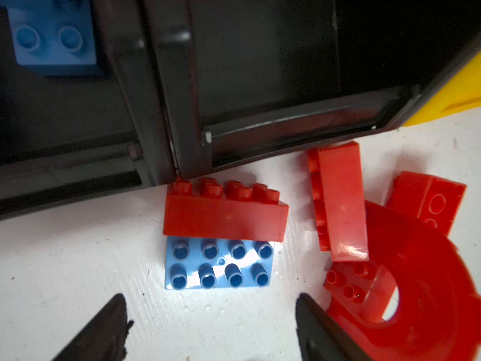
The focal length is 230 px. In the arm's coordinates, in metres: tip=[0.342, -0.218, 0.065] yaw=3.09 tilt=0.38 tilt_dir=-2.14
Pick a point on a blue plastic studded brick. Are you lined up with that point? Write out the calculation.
Blue plastic studded brick: pixel (206, 263)
Going straight down, the gripper lands at: (199, 269)
Error right in the image ≈ 0.004 m
Error up in the image ≈ 0.002 m
Image right, in the arm's axes = (cos(yaw), sin(yaw)) = (cos(3.09), sin(3.09)) = (-0.999, 0.052)
Image up, in the arm's axes = (-sin(yaw), cos(yaw)) = (-0.052, -0.999)
Move = error right * image right + error up * image up = 0.004 * (-0.999, 0.052) + 0.002 * (-0.052, -0.999) = (-0.004, -0.002) m
Goal = tip + move = (0.342, -0.218) + (-0.004, -0.002) = (0.338, -0.220) m
Length of the move = sqrt((-0.004)^2 + (-0.002)^2) = 0.004 m
Lined up (within 0.02 m)? 0.004 < 0.02, so yes
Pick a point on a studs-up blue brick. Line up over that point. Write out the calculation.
Studs-up blue brick: pixel (49, 10)
Going straight down, the gripper lands at: (199, 269)
Error right in the image ≈ -0.062 m
Error up in the image ≈ 0.115 m
Image right, in the arm's axes = (cos(yaw), sin(yaw)) = (cos(3.09), sin(3.09)) = (-0.999, 0.052)
Image up, in the arm's axes = (-sin(yaw), cos(yaw)) = (-0.052, -0.999)
Move = error right * image right + error up * image up = -0.062 * (-0.999, 0.052) + 0.115 * (-0.052, -0.999) = (0.056, -0.118) m
Goal = tip + move = (0.342, -0.218) + (0.056, -0.118) = (0.398, -0.336) m
Length of the move = sqrt(0.056^2 + (-0.118)^2) = 0.131 m
Lined up to begin with (within 0.02 m)? 0.131 >= 0.02, so no
